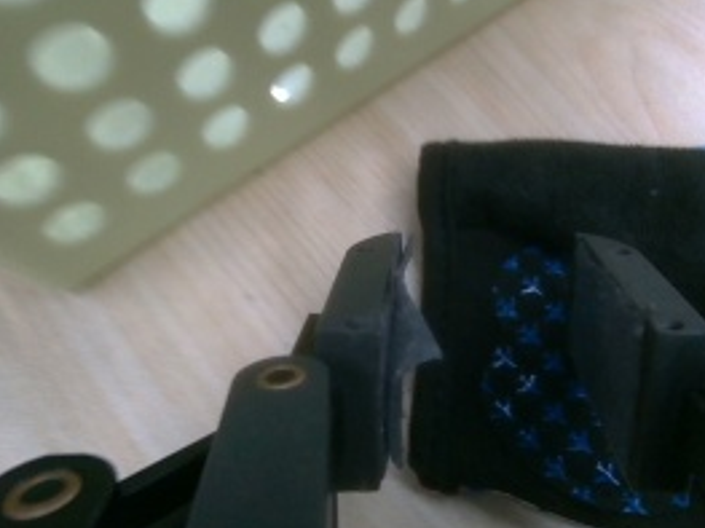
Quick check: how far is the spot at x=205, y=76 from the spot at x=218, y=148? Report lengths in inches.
0.8 in
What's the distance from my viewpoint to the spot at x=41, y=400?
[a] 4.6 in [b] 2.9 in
[a] 4.6 in
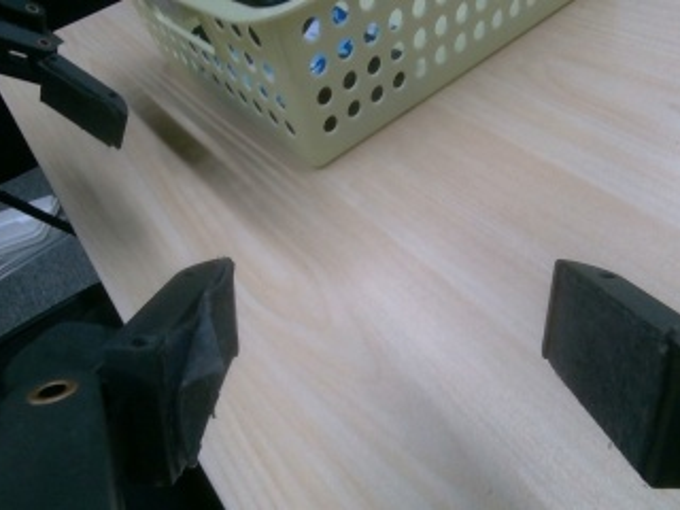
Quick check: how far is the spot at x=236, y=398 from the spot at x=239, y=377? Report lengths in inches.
0.3 in
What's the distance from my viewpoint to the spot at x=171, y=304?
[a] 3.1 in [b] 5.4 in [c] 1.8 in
[a] 3.1 in
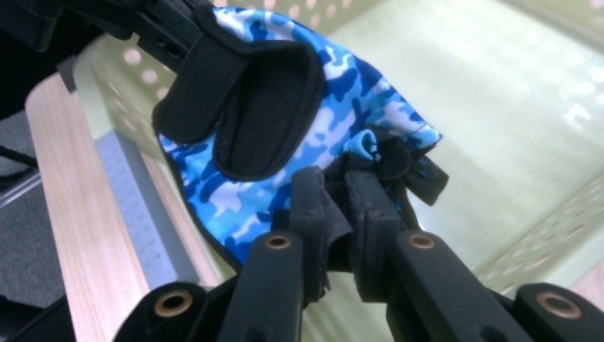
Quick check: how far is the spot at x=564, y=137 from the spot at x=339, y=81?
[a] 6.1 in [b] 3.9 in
[a] 6.1 in
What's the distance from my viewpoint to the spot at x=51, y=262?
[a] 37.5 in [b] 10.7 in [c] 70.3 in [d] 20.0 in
[a] 37.5 in
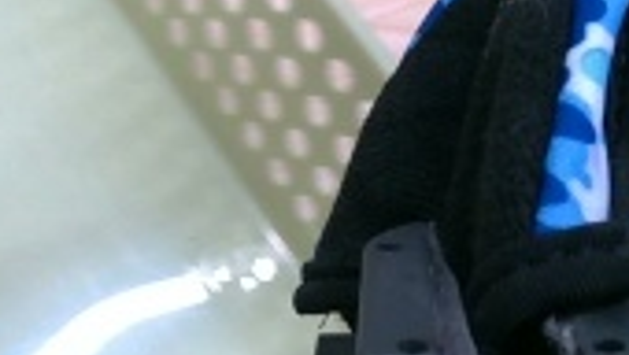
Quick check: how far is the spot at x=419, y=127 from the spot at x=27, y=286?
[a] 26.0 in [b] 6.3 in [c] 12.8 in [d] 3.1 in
[b] 6.3 in
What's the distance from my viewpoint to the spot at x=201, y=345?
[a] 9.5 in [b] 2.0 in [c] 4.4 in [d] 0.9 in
[a] 9.5 in
